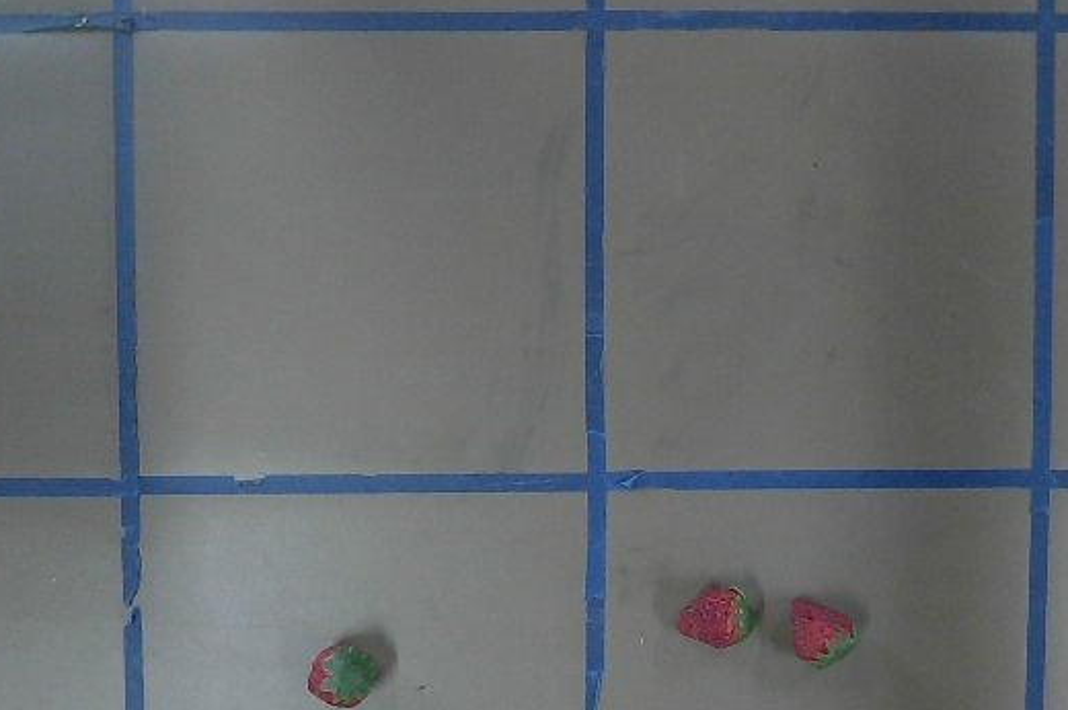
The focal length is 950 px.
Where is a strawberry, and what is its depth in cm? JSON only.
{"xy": [717, 616], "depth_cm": 48.1}
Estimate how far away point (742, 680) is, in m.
0.508
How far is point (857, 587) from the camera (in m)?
0.507
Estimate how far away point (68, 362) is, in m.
0.492
